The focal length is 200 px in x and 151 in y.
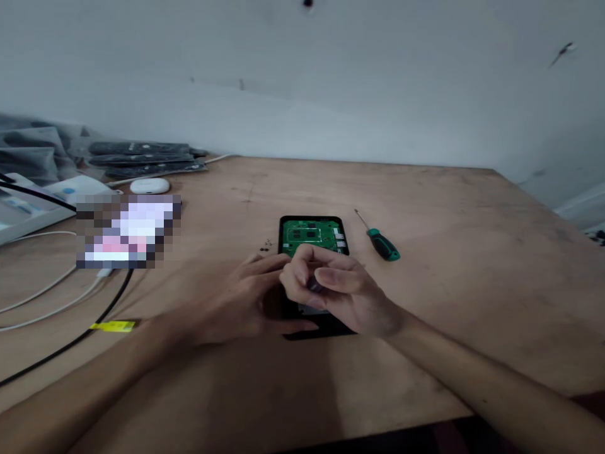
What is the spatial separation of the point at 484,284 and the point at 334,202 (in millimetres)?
317

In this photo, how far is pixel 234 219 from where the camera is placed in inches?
14.25

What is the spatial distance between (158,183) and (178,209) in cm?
7.7

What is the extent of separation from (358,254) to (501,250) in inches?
11.44

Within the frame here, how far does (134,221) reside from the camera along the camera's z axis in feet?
1.093

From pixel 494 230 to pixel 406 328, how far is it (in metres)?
0.400

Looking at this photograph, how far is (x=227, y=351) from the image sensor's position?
0.731ft

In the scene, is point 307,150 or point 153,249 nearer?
point 153,249

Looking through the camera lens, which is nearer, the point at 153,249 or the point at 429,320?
the point at 429,320

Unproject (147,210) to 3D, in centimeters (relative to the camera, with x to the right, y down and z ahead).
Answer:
(-25.6, -3.6, 34.8)

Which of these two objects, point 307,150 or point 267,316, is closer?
point 267,316

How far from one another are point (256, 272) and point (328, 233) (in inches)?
6.25

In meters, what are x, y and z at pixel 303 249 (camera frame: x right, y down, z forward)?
(0.001, 0.029, 0.193)

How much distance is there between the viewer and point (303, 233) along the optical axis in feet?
1.114

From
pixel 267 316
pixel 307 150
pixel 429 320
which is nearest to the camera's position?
pixel 267 316

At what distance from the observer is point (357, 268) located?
19.0 centimetres

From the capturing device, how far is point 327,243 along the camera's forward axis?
1.074 feet

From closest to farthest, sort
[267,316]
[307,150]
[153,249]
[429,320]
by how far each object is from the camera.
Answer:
1. [267,316]
2. [429,320]
3. [153,249]
4. [307,150]

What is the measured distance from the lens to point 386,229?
371 mm

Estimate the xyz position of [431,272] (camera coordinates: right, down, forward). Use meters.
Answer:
(0.215, 0.100, 0.313)

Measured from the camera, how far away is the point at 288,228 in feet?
1.131

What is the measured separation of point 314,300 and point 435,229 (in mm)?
344

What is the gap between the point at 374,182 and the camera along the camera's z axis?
47.8 centimetres
